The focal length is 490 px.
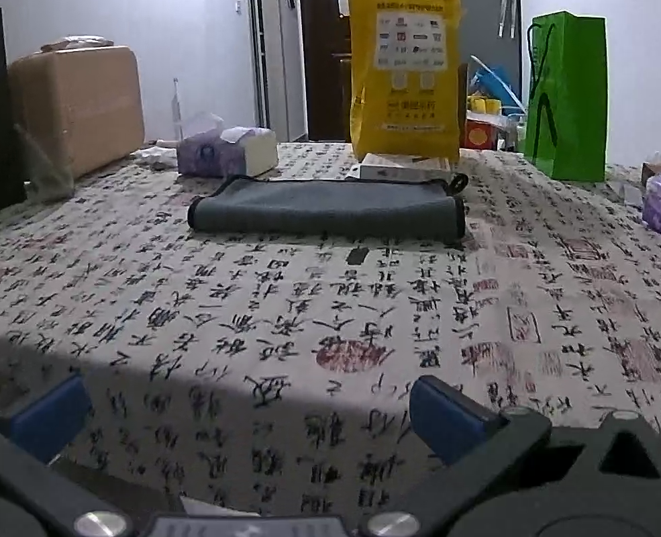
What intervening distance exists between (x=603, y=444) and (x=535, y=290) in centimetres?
34.0

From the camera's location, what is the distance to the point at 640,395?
259 millimetres

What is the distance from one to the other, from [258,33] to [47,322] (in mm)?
3996

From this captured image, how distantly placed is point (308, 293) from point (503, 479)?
32.4 cm

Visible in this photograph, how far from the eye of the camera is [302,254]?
465mm

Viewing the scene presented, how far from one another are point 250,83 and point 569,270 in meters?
3.616

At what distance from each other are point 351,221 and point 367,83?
367 millimetres

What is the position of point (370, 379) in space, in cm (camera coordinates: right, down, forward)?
(2.5, 6.5, 29.0)

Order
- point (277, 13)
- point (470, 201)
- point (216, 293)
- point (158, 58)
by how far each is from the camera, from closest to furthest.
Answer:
point (216, 293), point (470, 201), point (158, 58), point (277, 13)

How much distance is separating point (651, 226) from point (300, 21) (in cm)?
479.5

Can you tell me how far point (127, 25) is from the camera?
9.401 ft

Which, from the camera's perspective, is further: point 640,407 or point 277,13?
point 277,13

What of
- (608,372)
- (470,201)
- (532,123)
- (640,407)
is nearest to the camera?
(640,407)

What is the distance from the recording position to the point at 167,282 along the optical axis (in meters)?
0.408

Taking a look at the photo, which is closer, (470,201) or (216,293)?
(216,293)

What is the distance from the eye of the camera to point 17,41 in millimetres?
3022

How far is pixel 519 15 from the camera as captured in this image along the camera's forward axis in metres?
2.786

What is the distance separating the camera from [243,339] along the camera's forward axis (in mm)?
327

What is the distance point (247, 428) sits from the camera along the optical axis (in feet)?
0.927

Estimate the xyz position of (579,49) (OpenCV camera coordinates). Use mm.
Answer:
(398, -329, 651)

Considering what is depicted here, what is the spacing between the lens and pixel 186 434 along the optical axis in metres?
0.296

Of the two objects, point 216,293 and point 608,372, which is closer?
point 608,372

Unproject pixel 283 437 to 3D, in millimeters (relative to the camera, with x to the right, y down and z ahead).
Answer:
(-25, 98, 278)
